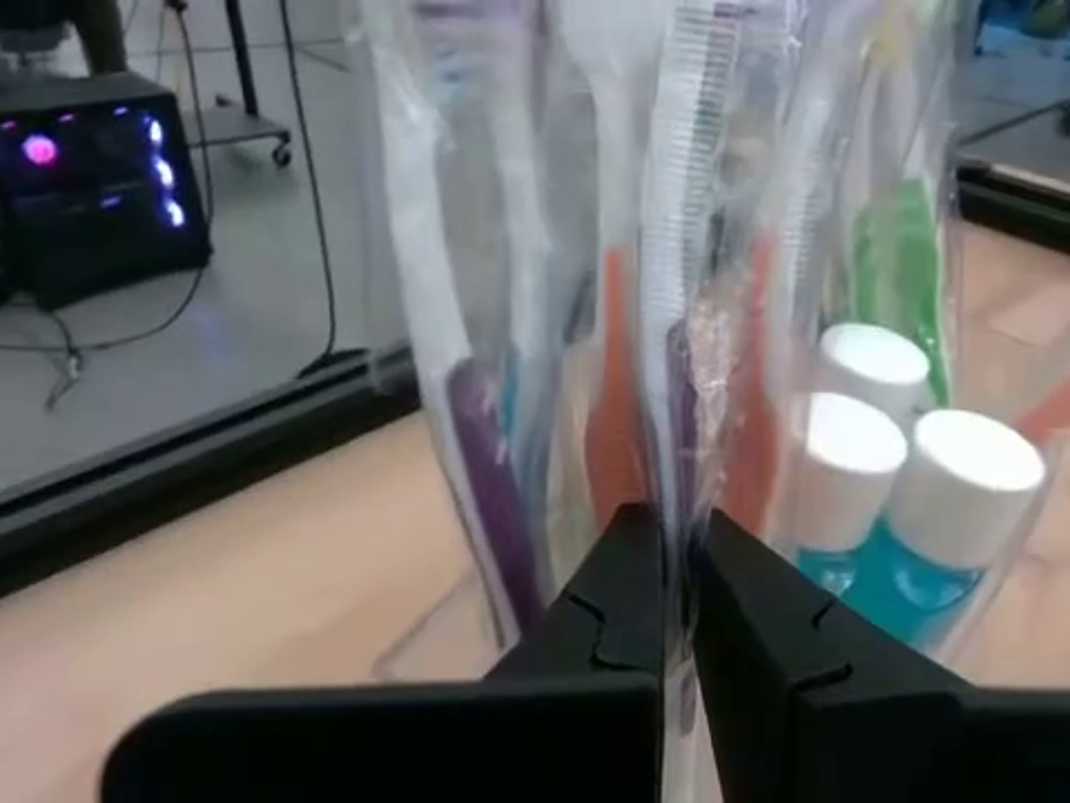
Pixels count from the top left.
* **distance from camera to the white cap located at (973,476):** 12 cm
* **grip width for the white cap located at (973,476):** 2 cm
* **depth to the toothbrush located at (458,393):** 9 cm
